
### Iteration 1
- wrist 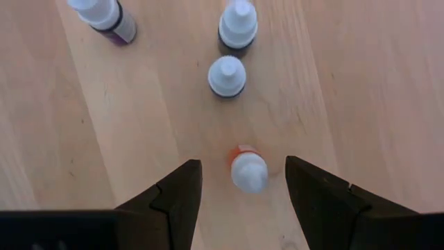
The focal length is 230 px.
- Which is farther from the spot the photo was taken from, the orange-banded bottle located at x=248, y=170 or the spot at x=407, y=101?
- The spot at x=407, y=101.
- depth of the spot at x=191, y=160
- ~9.8cm.
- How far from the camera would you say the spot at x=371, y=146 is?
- ~13.3cm.

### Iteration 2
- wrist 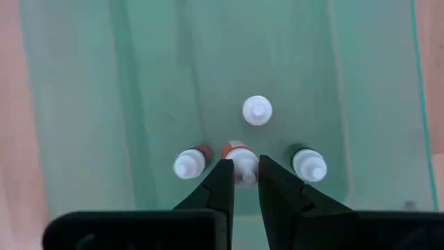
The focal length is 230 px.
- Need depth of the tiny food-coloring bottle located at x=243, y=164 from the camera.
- ~10.0cm.
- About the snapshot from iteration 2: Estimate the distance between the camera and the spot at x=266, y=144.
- ~16.1cm.

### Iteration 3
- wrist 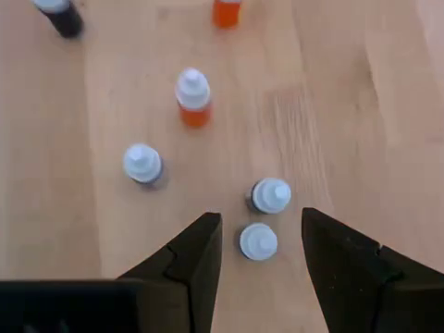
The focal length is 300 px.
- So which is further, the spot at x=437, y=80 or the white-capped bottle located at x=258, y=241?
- The spot at x=437, y=80.
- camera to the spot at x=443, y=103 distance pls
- ~19.7cm.
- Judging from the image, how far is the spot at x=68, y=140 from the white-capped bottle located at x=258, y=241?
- ~12.5cm.

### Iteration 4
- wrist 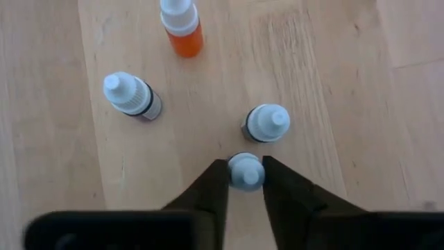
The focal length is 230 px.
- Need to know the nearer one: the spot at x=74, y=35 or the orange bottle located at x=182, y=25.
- The orange bottle located at x=182, y=25.

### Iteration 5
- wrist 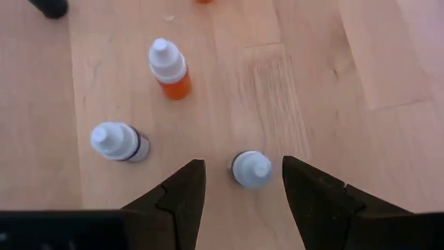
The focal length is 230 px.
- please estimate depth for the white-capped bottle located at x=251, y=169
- ~9.7cm.
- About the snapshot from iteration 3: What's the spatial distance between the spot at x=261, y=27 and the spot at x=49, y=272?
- ~19.7cm.

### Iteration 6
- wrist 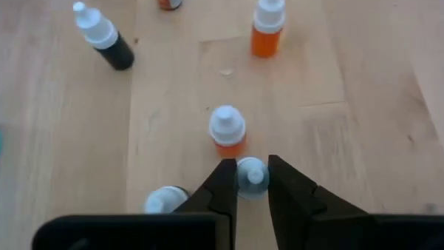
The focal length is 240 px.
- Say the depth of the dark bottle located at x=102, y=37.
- ~14.1cm.
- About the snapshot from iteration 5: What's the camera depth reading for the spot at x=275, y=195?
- ~13.2cm.
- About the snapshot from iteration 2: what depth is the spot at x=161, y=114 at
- ~17.2cm.
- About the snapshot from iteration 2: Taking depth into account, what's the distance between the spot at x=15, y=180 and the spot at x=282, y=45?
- ~24.6cm.
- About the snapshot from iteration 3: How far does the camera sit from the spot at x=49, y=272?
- ~16.3cm.
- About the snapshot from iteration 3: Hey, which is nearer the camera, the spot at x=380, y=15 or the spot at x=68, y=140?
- The spot at x=68, y=140.
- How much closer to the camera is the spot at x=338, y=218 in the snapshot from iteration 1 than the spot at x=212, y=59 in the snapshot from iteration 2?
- 10.0cm.
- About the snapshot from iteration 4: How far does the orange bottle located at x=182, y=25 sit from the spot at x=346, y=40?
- ~10.1cm.
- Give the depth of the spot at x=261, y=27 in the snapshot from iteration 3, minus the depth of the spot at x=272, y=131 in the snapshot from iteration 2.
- 4.1cm.
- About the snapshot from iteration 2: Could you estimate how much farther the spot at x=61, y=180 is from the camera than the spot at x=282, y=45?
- ~2.5cm.
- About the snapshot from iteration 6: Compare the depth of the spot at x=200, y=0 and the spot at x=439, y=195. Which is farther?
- The spot at x=200, y=0.
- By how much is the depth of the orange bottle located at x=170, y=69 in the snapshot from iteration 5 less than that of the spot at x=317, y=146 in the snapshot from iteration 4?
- 2.3cm.
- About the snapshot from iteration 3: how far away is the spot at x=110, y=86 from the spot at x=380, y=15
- ~19.3cm.
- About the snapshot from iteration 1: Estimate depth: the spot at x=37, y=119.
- ~13.4cm.
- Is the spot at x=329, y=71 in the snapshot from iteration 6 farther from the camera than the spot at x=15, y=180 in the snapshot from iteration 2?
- No.
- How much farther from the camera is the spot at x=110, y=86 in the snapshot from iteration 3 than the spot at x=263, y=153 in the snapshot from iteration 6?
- 4.6cm.
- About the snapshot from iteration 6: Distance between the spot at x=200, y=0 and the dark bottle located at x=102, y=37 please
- ~8.3cm.
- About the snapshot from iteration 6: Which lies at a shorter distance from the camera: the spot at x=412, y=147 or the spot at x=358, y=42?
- The spot at x=412, y=147.
